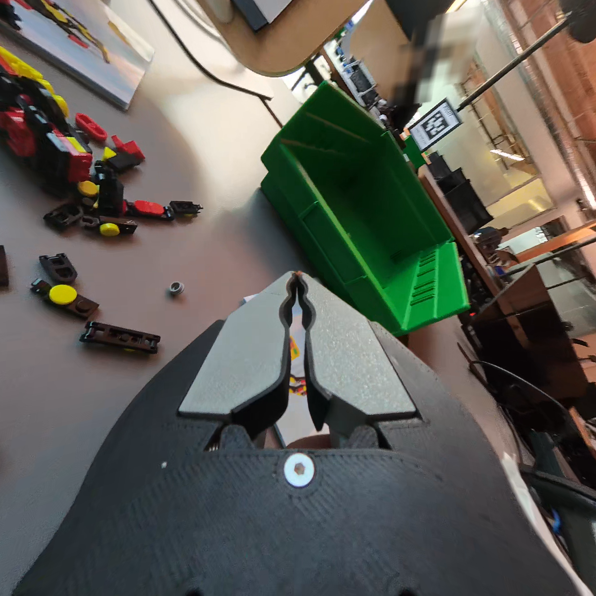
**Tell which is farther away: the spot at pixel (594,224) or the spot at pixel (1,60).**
Looks like the spot at pixel (594,224).

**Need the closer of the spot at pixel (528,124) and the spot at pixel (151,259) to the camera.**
Closer: the spot at pixel (151,259)

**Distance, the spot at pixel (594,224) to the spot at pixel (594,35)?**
About 191.7 inches, straight-line.

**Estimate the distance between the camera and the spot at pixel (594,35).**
Looks like 63.6 inches.

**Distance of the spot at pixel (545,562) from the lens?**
Its depth is about 1.7 inches.

